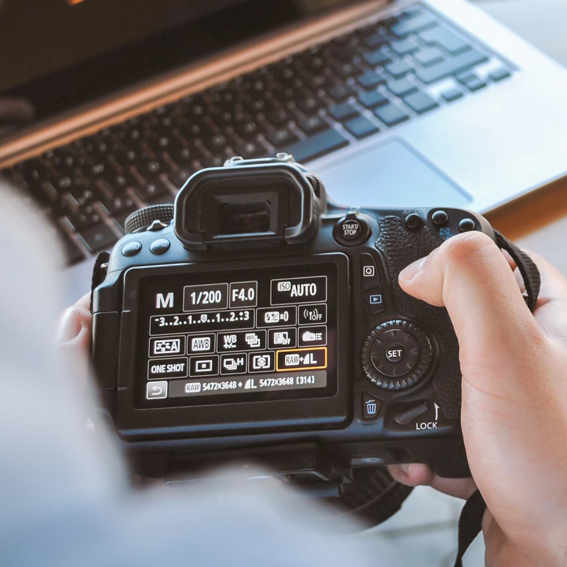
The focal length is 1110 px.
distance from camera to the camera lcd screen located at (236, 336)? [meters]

About 0.387 m.

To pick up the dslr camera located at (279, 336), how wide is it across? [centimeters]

About 13.2 cm.

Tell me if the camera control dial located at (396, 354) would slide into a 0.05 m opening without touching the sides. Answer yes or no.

Yes.

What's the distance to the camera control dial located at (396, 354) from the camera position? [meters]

About 0.384 m.

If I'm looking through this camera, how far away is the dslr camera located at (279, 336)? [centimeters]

About 38.6 cm.

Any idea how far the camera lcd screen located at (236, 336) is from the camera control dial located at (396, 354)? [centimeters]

About 5.6 cm.

